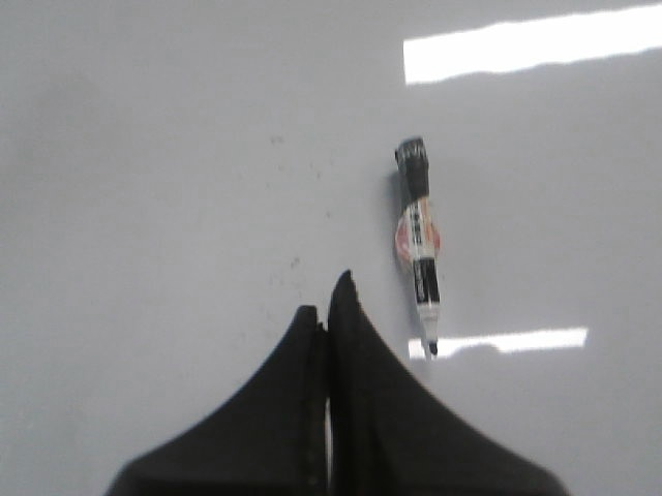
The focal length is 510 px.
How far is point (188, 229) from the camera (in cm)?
36.4
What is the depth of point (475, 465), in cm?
6.1
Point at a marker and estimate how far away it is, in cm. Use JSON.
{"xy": [417, 237], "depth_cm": 32.4}
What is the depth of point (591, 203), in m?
0.345
